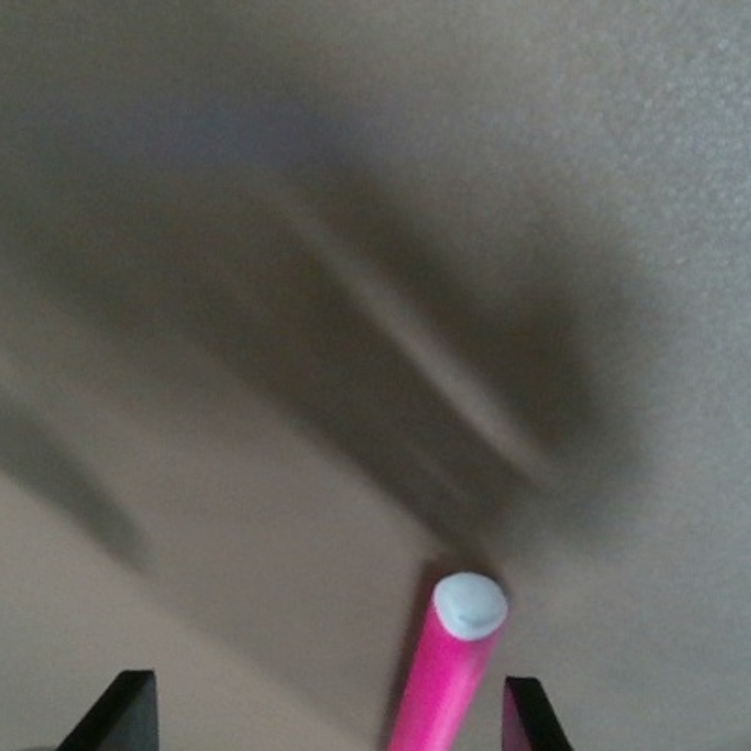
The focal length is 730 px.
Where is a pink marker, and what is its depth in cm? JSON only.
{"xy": [467, 613], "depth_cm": 14.4}
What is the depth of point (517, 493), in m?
0.129
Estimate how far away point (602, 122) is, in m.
0.085
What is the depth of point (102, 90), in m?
0.093
